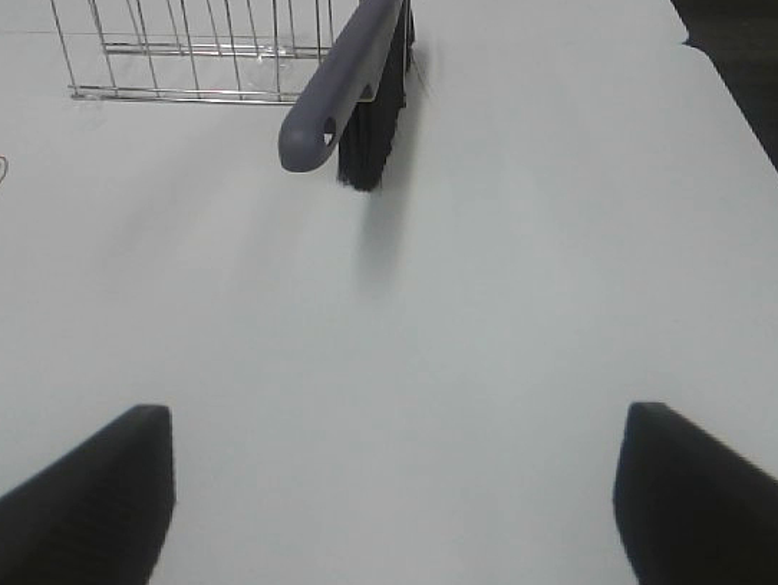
**Question:** If the end effector should aim straight at the brush located at x=350, y=71, what in-plane move is needed?
a) right 2.0cm and up 2.6cm
b) right 2.0cm and down 2.6cm
c) left 2.0cm and up 2.6cm
d) left 2.0cm and down 2.6cm
**Answer:** c)

